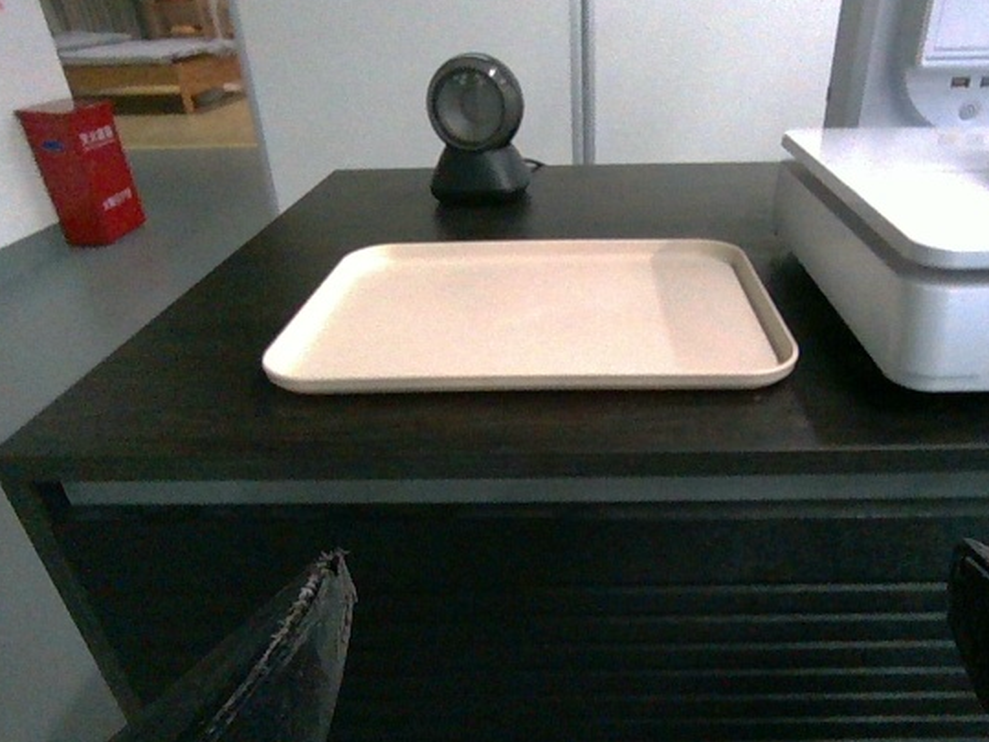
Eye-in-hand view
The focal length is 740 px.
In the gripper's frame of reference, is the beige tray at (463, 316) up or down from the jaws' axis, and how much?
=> down by 12.9 cm
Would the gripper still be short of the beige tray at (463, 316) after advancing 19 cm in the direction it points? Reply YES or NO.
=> YES
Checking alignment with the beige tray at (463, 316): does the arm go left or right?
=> left
